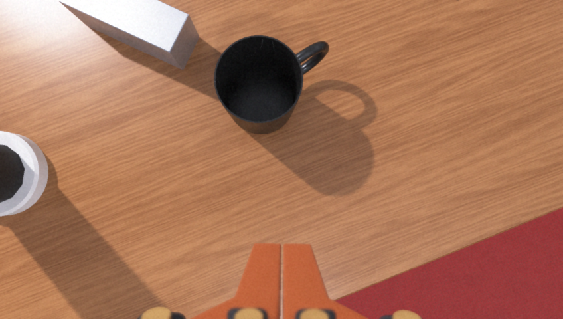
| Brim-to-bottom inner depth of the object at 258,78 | 90 millimetres |
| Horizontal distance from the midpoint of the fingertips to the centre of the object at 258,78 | 117 millimetres |
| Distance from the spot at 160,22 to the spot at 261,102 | 130 millimetres |
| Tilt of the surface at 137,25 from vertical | 90 degrees |
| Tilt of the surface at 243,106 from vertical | 90 degrees |
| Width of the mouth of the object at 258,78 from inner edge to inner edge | 76 millimetres |
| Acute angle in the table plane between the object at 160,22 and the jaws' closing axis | 24 degrees |
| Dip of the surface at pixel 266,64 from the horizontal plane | 88 degrees |
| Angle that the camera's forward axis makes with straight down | 4 degrees |
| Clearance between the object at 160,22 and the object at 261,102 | 55 millimetres |
